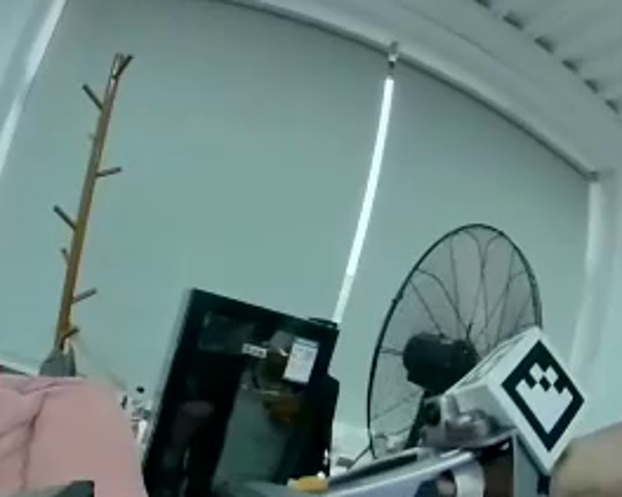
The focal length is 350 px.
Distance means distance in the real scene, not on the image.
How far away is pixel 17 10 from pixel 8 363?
1683 millimetres

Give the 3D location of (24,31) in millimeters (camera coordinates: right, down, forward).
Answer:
(-1142, -1073, 1164)

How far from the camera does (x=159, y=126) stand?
4.875ft

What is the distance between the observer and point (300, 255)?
1677mm

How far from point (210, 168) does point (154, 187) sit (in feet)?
0.87

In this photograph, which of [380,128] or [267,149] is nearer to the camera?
[267,149]

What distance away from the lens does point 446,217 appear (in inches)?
79.57

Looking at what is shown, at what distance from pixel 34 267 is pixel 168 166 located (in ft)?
2.48

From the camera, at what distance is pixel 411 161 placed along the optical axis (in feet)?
6.46

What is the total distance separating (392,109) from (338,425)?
161.5 centimetres

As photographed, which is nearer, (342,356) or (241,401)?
(241,401)

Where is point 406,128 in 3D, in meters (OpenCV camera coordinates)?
(0.514, -0.621, 1.984)

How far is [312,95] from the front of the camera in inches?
70.52

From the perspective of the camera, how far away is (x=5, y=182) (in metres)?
1.20

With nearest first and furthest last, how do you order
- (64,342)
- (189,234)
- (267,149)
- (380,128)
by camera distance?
(64,342) < (189,234) < (267,149) < (380,128)

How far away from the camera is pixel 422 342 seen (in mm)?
1044

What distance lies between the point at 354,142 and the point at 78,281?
4.776ft

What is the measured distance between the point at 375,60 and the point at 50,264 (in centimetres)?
195.0

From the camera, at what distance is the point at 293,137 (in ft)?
5.65

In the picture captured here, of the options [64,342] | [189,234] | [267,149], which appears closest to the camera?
[64,342]

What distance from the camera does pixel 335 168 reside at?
179.0 centimetres

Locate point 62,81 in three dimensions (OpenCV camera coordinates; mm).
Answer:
(-1069, -860, 1354)

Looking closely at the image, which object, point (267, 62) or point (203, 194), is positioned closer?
point (203, 194)
